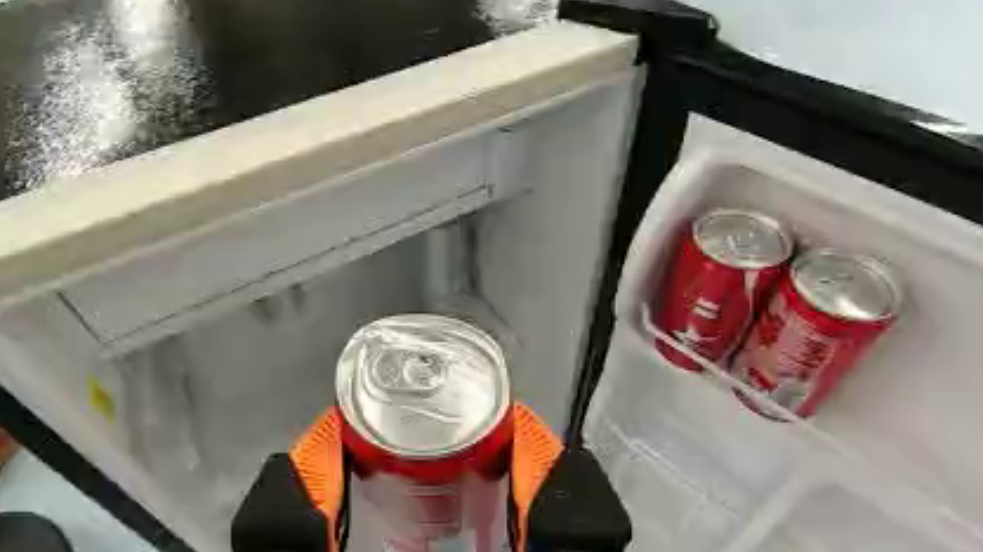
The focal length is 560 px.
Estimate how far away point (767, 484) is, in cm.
40.4
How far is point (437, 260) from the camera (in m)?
0.67
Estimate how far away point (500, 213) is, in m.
0.60
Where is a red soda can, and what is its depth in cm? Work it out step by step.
Pixel: (734, 251)
Edge pixels: (680, 341), (759, 212)
Size in pixels = sqrt((759 - 680)**2 + (341 - 212)**2) = 151 px
Actual size ~ 8.9 cm
Distance from the camera = focal length * actual size / size in pixels = 560 * 8.9 / 151 = 33.0 cm
